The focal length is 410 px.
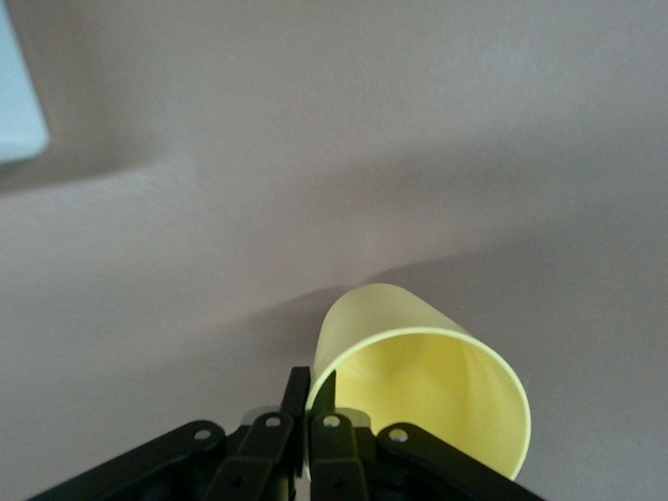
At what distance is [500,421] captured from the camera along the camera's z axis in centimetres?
14.9

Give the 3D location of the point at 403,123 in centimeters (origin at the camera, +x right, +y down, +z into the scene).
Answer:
(3.6, -7.2, 22.0)

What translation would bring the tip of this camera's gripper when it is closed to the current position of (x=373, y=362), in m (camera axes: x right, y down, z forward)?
(0.030, -0.002, 0.060)

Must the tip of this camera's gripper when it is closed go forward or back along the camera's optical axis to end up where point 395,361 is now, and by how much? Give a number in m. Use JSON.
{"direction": "forward", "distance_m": 0.059}

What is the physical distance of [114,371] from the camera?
238mm

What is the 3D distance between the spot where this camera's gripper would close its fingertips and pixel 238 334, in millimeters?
90

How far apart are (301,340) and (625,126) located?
22.4 cm

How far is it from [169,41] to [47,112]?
0.073 metres

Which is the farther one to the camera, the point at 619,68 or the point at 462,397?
the point at 619,68

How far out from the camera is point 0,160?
211 millimetres

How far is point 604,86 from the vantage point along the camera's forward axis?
0.223m

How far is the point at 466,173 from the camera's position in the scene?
0.228 m

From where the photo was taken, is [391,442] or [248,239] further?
[248,239]

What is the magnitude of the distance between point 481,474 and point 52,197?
238mm

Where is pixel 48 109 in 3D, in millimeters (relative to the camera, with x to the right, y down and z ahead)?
(-149, -75, 206)

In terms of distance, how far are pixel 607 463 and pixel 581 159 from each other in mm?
208

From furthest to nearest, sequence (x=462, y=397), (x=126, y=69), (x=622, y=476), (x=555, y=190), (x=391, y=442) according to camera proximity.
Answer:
(x=622, y=476) > (x=555, y=190) > (x=126, y=69) > (x=462, y=397) > (x=391, y=442)

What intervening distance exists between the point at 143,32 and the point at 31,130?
0.256 ft

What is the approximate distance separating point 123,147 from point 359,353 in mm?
168

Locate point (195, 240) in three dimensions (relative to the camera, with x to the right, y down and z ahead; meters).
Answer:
(-0.079, -0.008, 0.226)

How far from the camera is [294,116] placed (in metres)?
0.216

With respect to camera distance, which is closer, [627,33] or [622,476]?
[627,33]

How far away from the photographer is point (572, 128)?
0.743 feet

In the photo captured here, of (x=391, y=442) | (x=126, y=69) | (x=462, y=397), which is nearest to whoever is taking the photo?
(x=391, y=442)

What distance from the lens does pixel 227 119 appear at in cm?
21.4

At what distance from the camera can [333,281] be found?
0.236 meters

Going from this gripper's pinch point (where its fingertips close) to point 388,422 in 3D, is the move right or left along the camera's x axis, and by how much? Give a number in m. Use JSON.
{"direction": "right", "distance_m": 0.036}
